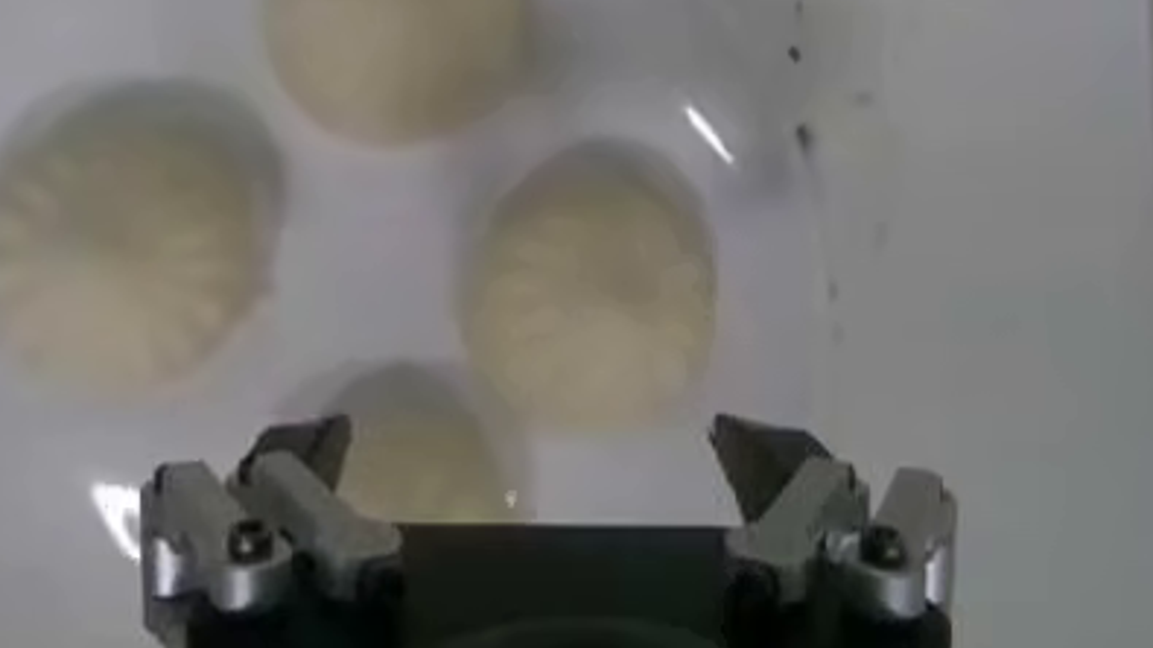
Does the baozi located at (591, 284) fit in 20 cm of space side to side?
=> yep
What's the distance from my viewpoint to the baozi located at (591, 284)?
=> Somewhere near 301 mm.
